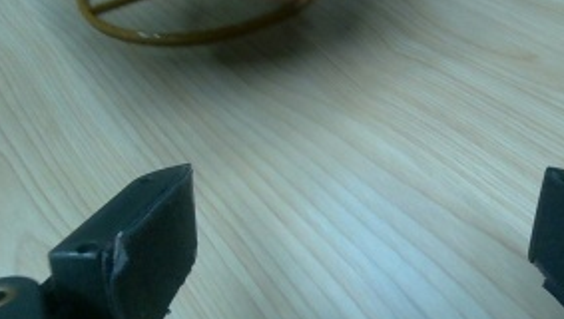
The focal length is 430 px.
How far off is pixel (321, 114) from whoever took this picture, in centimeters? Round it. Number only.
19
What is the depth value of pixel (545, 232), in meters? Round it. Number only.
0.09
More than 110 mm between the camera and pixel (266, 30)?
Yes
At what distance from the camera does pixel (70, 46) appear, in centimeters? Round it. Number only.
25
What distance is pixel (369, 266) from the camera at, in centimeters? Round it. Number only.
14
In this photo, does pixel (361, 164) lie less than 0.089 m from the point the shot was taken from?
No
